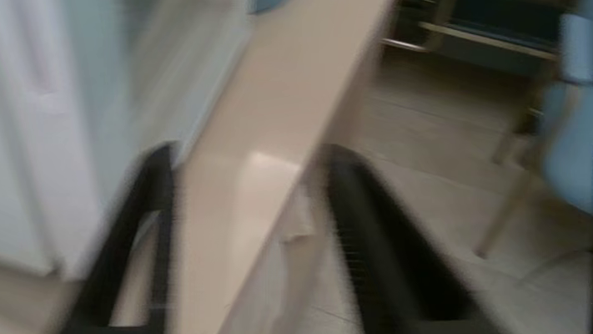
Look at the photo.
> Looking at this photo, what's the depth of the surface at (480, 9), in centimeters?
about 207.9 cm
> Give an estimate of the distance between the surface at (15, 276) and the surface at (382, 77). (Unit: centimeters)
about 200.9 cm
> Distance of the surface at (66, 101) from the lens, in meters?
about 0.257 m
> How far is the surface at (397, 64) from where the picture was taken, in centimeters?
about 235.5 cm
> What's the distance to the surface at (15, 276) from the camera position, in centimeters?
about 38.3 cm
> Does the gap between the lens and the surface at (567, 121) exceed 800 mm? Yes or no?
yes
